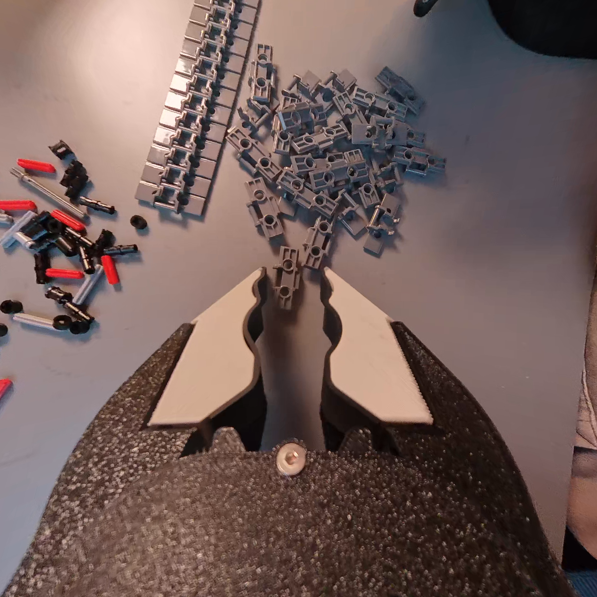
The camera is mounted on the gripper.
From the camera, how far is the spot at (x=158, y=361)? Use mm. I'd estimate 79 mm.
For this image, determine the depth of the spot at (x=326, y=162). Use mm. The camera is 159 mm from the spot at (x=326, y=162).
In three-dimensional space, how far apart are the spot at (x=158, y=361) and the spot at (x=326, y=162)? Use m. Straight line: 0.145 m.
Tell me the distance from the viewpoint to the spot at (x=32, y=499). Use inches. It's roughly 5.1 in from the lens.
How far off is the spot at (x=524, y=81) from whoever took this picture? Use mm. Close to 191 mm.
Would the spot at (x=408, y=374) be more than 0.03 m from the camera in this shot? Yes.
